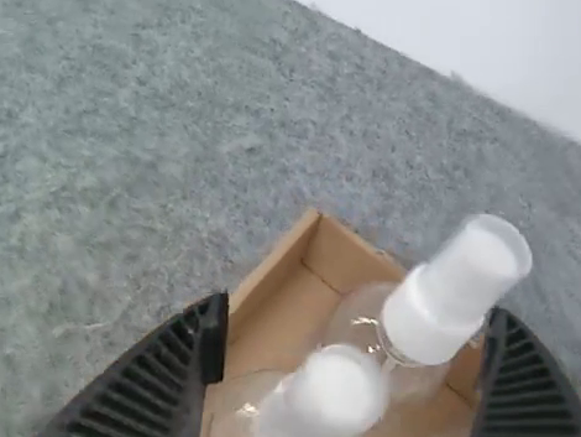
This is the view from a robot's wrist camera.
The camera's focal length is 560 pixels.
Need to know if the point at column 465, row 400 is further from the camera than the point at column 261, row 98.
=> No
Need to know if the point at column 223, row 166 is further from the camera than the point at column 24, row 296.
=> Yes
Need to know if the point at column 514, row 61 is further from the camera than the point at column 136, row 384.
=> Yes
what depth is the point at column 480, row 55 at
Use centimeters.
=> 47.9 cm
